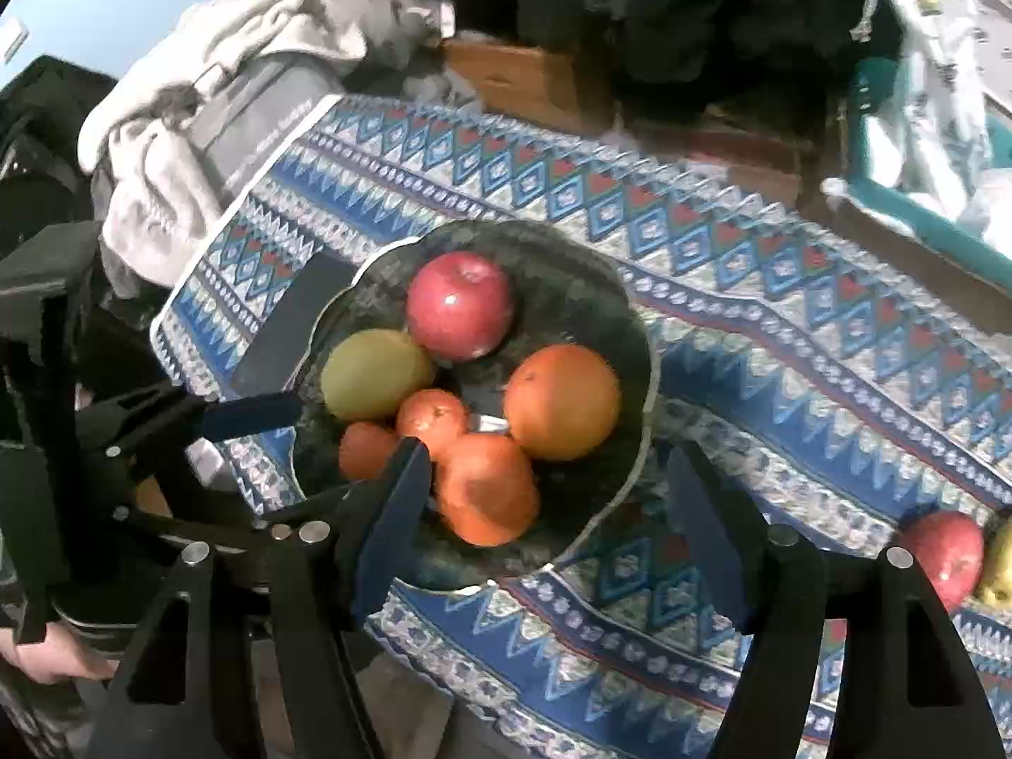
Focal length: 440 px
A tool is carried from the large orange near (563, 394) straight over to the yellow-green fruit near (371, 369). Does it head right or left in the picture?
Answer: left
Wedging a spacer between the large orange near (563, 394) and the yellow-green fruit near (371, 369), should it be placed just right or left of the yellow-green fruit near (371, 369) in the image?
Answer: right
